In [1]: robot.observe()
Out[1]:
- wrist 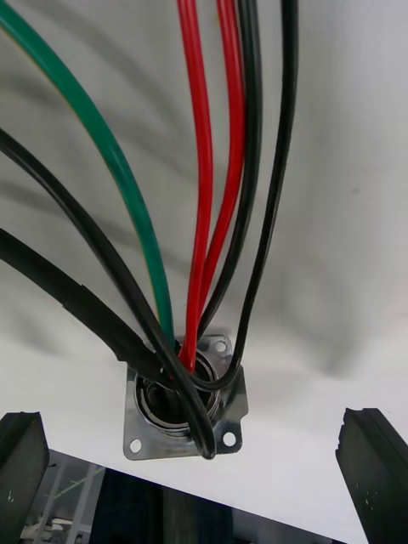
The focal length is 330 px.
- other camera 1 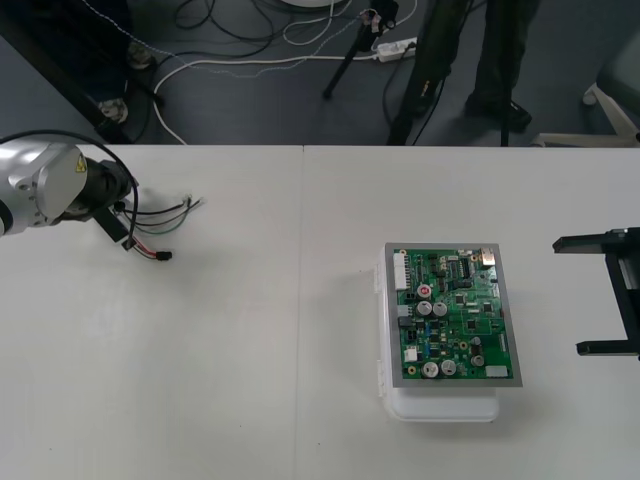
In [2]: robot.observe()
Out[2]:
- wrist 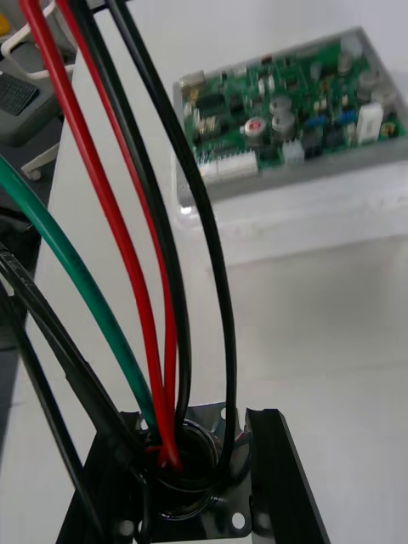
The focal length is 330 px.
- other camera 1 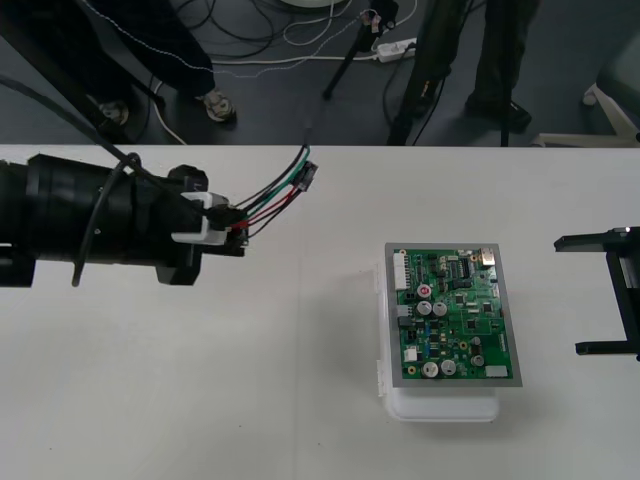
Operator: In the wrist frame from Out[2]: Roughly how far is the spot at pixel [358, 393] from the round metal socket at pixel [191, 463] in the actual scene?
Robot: 26.5 cm
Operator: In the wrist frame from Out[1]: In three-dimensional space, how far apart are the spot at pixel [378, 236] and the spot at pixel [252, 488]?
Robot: 17.9 cm
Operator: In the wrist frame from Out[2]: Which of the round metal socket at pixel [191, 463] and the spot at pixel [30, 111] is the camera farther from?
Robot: the spot at pixel [30, 111]
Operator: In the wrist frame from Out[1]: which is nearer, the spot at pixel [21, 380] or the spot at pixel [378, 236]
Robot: the spot at pixel [378, 236]
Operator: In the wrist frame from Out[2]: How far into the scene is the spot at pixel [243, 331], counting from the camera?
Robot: 36.3 cm
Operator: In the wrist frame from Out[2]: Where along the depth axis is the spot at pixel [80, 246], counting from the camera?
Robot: 48.3 cm
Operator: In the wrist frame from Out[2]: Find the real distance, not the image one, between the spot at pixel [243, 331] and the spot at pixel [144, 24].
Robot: 71.7 cm
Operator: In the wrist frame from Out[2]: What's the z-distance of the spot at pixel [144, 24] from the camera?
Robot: 71.5 cm
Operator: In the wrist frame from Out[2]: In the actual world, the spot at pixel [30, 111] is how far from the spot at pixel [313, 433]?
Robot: 136.9 cm
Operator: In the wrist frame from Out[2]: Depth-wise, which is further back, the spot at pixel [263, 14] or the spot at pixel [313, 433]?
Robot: the spot at pixel [263, 14]
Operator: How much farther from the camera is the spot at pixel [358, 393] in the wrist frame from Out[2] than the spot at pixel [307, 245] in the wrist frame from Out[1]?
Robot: 23.6 cm
